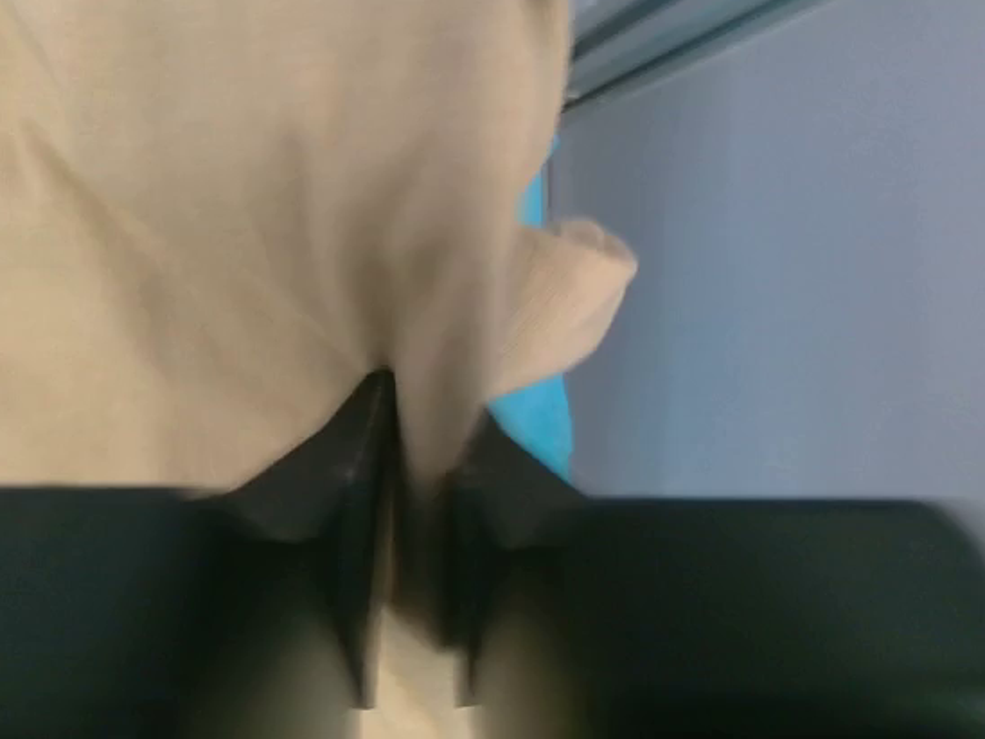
(1) What's the remaining forward stroke to the tan cloth at <182, 182>? (Unit: mm) Leave out the unit.
Solution: 37
(2) Which way should I jog the tool to line it up with the tan cloth at <182, 182>, left or right?
Solution: left
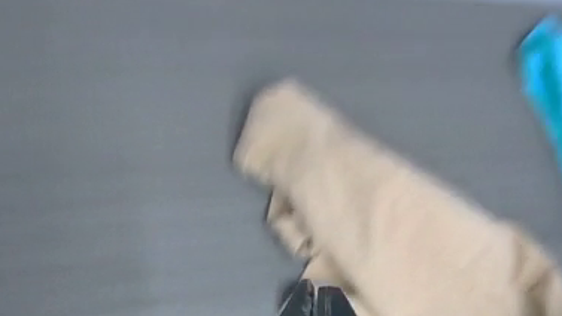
(3) What's the remaining forward stroke to the tan cloth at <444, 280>? (Unit: mm) Leave out the unit.
Solution: 206
(4) Which way should I jog the tool to line it up with the tan cloth, left or right?
Solution: right
